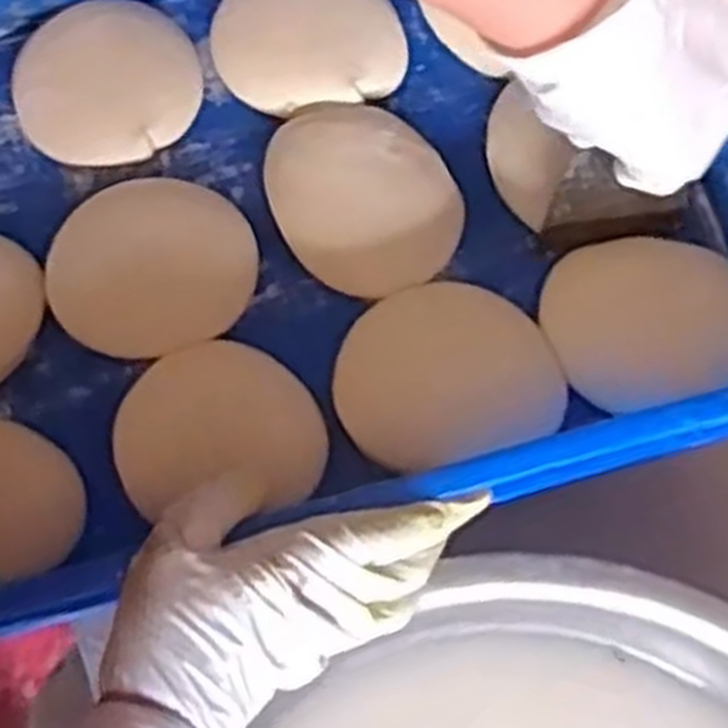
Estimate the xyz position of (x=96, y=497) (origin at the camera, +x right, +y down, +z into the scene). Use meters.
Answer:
(-0.123, 0.062, 0.497)

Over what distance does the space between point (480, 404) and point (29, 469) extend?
8.20 inches

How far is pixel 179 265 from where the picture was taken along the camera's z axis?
0.511 metres

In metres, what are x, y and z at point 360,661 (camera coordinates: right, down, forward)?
(-0.002, 0.143, 0.536)

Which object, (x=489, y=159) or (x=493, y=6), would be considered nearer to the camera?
(x=493, y=6)

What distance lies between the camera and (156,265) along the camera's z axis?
51.0cm

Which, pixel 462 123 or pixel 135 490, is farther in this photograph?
pixel 462 123

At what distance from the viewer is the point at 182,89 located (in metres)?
0.531

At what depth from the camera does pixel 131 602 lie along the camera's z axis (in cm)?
40.3

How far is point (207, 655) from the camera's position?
0.395 m

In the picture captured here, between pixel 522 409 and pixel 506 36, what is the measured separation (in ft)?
0.710

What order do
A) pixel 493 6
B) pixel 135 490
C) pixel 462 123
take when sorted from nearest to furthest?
pixel 493 6 < pixel 135 490 < pixel 462 123

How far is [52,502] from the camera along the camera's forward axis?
48.8 centimetres

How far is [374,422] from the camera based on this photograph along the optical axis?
505mm

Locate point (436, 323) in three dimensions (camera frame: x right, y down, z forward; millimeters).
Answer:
(34, -19, 515)

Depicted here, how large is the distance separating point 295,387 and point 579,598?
0.157 m

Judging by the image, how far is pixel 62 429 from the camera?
1.659 feet

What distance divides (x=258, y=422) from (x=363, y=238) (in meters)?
0.099

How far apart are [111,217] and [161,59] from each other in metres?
0.084

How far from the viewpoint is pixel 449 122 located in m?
0.551

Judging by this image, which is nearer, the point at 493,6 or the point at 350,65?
the point at 493,6

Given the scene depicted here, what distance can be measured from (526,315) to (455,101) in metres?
0.121

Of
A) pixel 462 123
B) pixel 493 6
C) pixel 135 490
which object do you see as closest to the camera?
pixel 493 6
